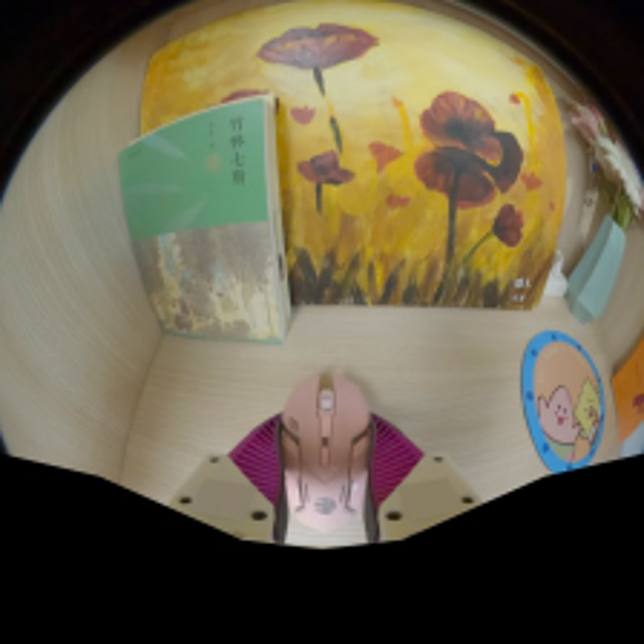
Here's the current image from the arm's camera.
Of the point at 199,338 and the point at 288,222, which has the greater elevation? The point at 288,222
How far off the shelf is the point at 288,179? 14.4 cm
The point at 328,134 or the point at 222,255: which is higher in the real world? The point at 328,134
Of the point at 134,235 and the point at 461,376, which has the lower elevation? The point at 461,376
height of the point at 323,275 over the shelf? 4.6 cm
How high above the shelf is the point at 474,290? 3.5 cm
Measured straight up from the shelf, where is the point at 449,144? 18.7 cm
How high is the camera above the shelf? 21.4 cm
